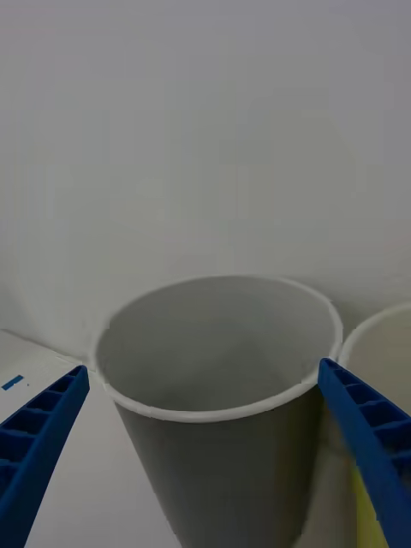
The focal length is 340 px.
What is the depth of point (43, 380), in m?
0.606
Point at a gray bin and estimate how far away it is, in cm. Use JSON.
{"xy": [186, 368], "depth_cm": 38.2}
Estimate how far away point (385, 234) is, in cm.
29.1
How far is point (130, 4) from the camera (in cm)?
33.6
